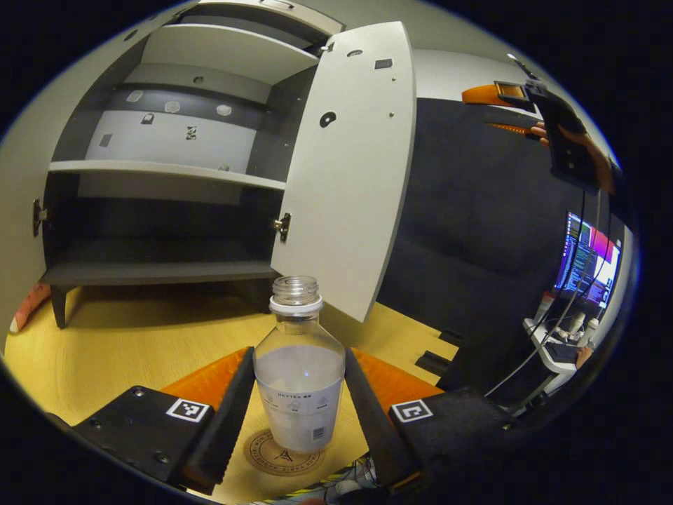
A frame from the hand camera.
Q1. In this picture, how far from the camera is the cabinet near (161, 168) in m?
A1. 0.230 metres

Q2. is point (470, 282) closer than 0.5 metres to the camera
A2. No

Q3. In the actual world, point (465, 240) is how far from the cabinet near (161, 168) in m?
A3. 1.386 metres

